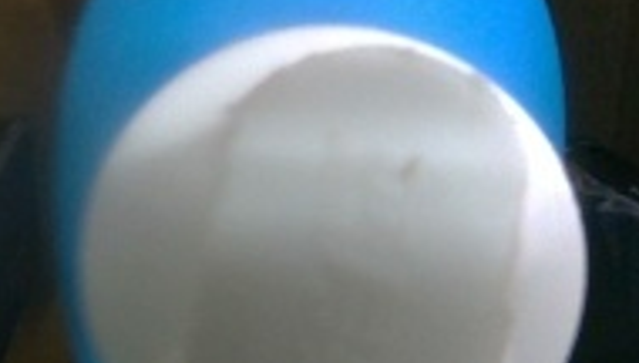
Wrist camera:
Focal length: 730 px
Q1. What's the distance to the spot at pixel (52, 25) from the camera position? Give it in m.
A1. About 0.129 m

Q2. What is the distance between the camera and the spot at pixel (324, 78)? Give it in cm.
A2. About 5.5 cm

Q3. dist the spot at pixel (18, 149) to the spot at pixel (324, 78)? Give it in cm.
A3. About 4.5 cm

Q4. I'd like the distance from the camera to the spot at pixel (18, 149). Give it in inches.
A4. About 3.2 in

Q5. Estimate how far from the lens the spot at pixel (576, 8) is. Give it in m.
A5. About 0.120 m

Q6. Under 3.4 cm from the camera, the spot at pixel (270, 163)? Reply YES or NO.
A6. NO

